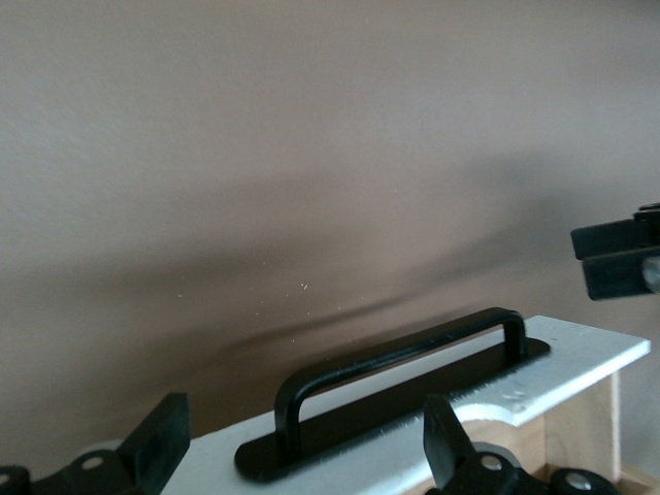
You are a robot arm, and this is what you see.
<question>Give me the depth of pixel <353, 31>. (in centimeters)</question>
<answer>Approximately 34.6 cm</answer>
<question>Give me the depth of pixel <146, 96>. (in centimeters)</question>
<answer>Approximately 26.8 cm</answer>
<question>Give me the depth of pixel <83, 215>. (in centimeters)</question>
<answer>Approximately 25.6 cm</answer>
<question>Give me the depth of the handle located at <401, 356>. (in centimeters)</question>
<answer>Approximately 24.2 cm</answer>
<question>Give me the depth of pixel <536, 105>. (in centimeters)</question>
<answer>Approximately 48.8 cm</answer>
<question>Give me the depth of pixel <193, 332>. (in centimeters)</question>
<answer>Approximately 30.2 cm</answer>
